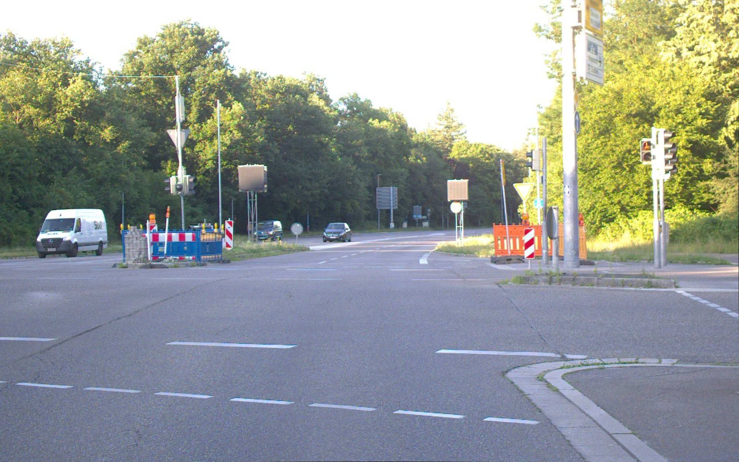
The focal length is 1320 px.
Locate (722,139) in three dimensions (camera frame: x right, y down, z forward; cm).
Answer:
(1617, -394, 6000)

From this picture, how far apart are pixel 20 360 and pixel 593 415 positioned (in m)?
6.24

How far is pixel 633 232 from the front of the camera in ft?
193

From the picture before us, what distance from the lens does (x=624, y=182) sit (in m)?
59.7

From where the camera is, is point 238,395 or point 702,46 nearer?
point 238,395

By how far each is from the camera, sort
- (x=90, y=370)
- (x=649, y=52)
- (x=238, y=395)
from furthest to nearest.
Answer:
1. (x=649, y=52)
2. (x=90, y=370)
3. (x=238, y=395)

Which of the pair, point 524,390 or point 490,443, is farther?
point 524,390

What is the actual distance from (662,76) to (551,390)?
54563 millimetres

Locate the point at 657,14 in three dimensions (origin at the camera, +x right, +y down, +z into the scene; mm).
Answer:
(16610, -12026, 75317)

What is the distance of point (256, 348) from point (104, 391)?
3.23 meters

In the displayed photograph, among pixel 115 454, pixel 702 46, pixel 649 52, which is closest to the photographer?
pixel 115 454

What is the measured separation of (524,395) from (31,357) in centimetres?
552

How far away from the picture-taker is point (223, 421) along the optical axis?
364 inches

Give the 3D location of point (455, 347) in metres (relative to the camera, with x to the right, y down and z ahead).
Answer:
(0.92, 1.26, 13.82)

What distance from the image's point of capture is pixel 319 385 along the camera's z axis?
36.4ft

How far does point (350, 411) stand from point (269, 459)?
1.73 metres

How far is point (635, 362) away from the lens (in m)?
12.5

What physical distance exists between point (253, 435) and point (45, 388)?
3.15 metres

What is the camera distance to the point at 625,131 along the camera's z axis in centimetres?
6127

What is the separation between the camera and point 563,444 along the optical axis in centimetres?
842

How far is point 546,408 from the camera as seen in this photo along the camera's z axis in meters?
9.94

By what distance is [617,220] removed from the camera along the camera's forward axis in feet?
210

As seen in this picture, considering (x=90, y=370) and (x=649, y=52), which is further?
(x=649, y=52)
